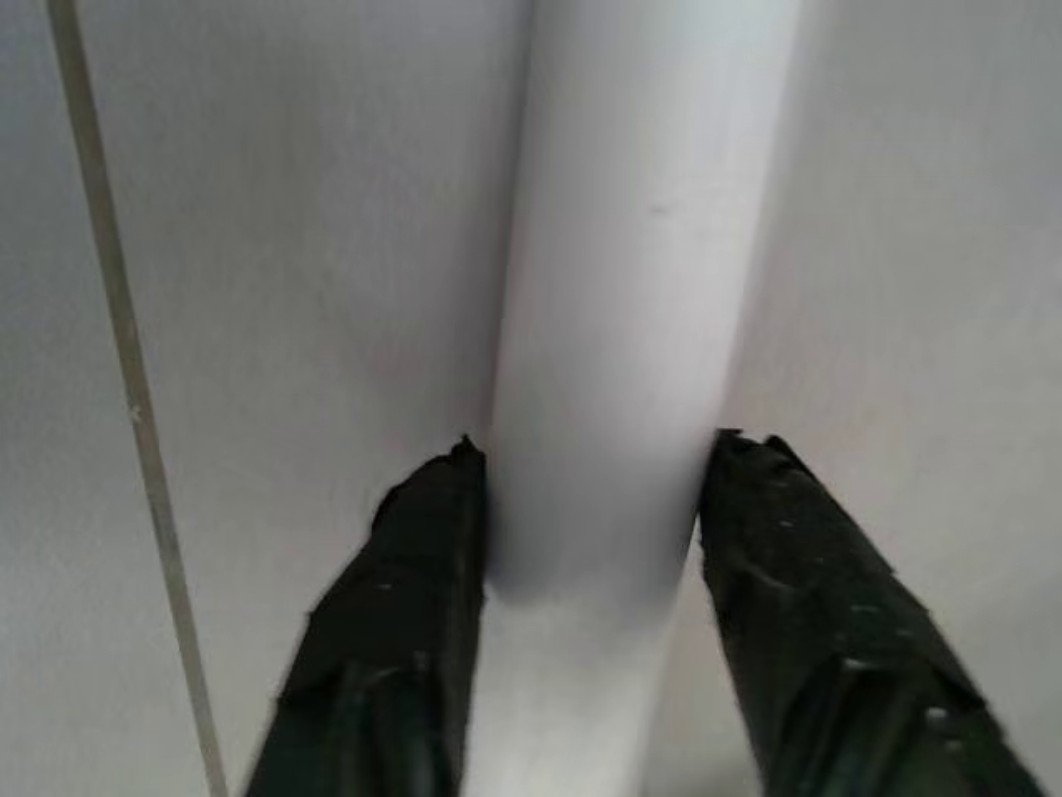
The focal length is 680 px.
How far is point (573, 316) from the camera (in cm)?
7.9
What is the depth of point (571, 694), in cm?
9.6
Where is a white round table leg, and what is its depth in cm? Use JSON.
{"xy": [638, 216], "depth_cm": 7.4}
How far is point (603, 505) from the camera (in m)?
0.085
